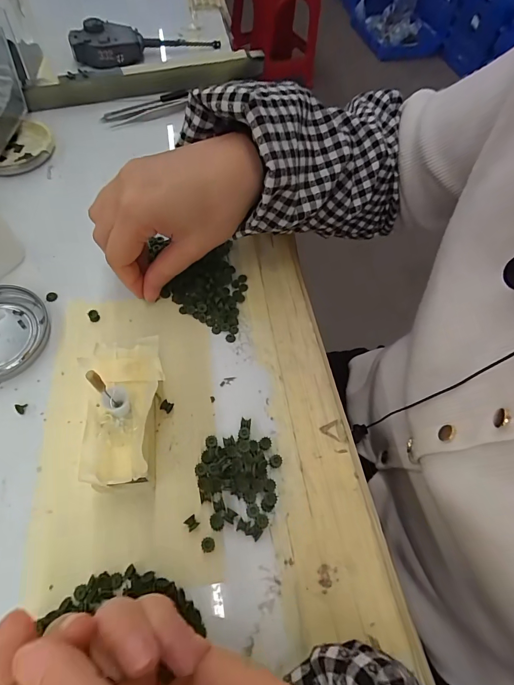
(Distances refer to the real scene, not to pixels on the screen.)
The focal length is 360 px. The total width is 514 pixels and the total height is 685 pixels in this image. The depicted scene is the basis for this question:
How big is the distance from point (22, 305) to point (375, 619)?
30.3cm

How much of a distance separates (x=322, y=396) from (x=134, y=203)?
0.569 ft

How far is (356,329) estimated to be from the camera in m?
1.168

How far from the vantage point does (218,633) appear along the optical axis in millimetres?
181

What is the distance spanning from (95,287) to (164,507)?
6.95 inches

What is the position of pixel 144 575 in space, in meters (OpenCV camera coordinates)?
(-0.061, 0.125, 0.186)

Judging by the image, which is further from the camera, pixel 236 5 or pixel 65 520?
pixel 236 5

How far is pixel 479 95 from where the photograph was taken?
26.4 cm

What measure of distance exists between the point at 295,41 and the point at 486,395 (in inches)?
92.94

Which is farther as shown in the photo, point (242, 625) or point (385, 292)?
point (385, 292)

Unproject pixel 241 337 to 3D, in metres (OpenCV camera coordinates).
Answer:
(-0.014, -0.003, 0.270)

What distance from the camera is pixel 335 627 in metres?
0.190

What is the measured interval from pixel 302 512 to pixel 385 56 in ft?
9.413

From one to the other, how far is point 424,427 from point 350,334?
3.115 ft

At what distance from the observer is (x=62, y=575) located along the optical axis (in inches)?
7.16

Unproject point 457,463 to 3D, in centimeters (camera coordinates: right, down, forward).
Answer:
(11.3, 7.0, 22.1)

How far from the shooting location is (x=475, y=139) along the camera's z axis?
257mm

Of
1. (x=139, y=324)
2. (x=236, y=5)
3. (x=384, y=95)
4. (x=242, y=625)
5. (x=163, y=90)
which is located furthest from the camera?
(x=236, y=5)

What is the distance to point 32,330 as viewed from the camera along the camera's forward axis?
249 millimetres

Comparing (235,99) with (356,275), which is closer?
(235,99)

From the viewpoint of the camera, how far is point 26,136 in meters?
0.356

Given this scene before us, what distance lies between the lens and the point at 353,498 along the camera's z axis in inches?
8.76

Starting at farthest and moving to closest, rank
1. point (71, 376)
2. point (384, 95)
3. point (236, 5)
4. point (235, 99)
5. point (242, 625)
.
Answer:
point (236, 5) > point (384, 95) > point (71, 376) > point (235, 99) > point (242, 625)
